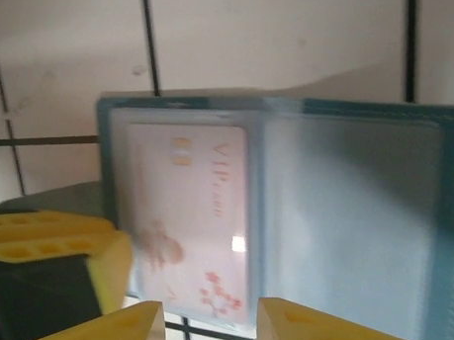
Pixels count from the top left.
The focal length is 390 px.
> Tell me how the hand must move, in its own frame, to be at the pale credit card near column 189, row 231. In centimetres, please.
0.8 to the left / 2.7 down / 7.6 forward
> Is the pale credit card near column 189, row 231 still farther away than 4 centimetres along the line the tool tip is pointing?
Yes.
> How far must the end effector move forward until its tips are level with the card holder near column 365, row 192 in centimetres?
5.1
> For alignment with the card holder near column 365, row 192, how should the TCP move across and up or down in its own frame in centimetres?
5.5 to the right / 0.7 up
